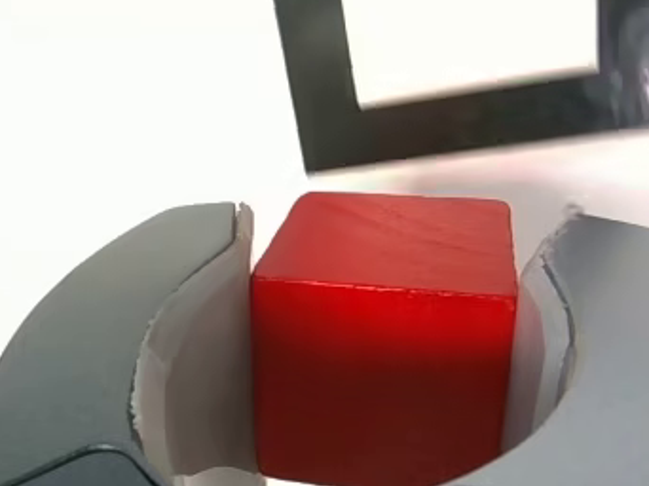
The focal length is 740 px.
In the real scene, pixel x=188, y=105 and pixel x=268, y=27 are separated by 0.03 meters, point to point.
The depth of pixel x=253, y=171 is 0.22 meters.
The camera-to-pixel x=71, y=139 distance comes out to 0.22 meters.
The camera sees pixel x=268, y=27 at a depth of 0.20 meters.
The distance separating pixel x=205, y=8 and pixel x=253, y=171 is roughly 0.05 meters.
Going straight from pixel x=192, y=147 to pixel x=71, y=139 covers 0.04 meters.
